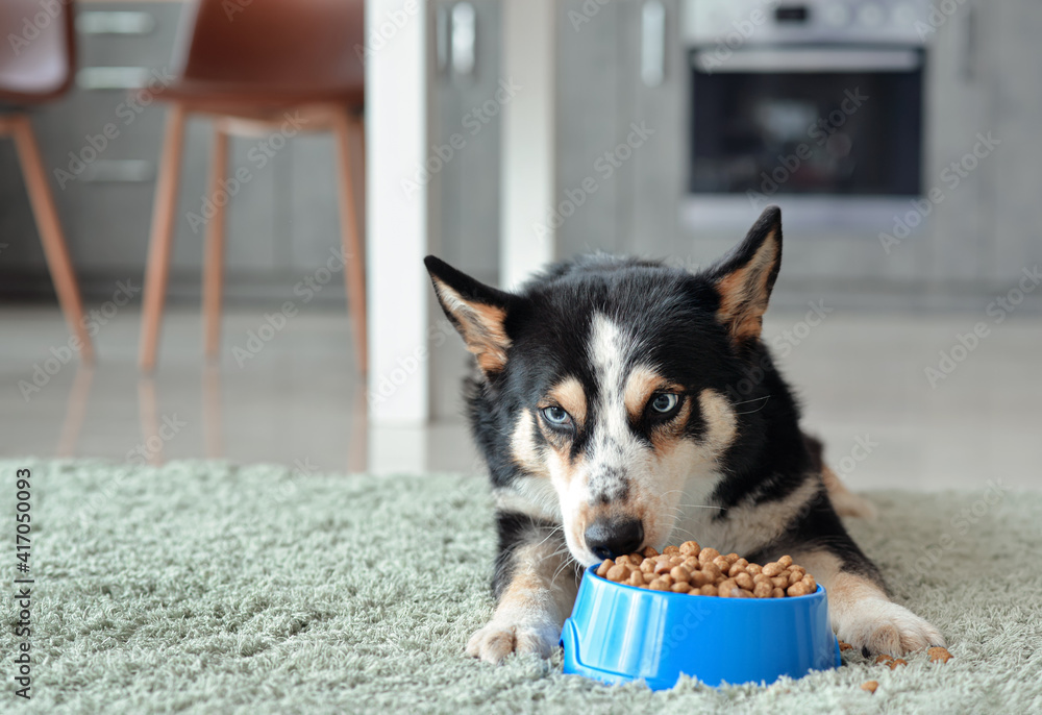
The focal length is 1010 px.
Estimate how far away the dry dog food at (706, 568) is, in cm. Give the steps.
Edges: (603, 560), (816, 584)
Real size ≈ 25.2 cm
Size in pixels = √((816 − 603)² + (584 − 560)²) = 214 px
Depth = focal length × real size / size in pixels = 1010 × 25.2 / 214 = 118.9 cm
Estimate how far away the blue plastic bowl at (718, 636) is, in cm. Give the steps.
Edges: (561, 631), (840, 654)
Real size ≈ 31.8 cm
Size in pixels = √((840 − 561)² + (654 − 631)²) = 280 px
Depth = focal length × real size / size in pixels = 1010 × 31.8 / 280 = 114.7 cm
